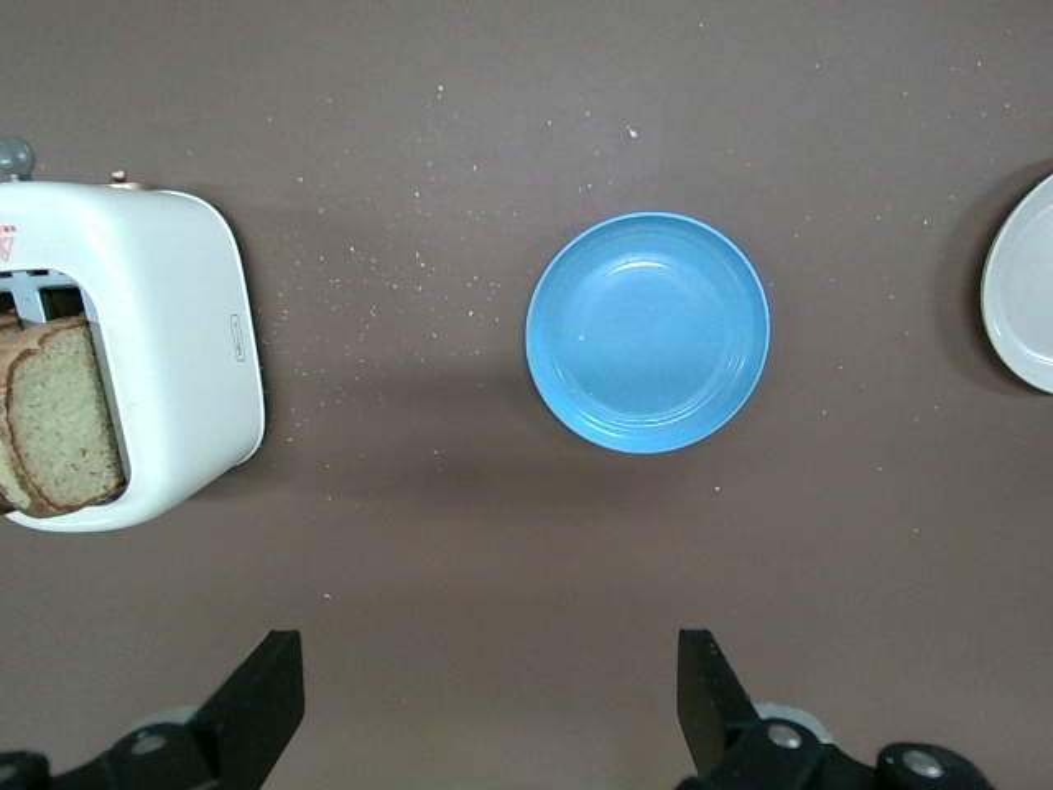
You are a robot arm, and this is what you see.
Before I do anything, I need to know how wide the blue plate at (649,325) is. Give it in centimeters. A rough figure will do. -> About 20 cm, judging by the image.
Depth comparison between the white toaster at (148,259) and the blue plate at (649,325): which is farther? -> It's the blue plate.
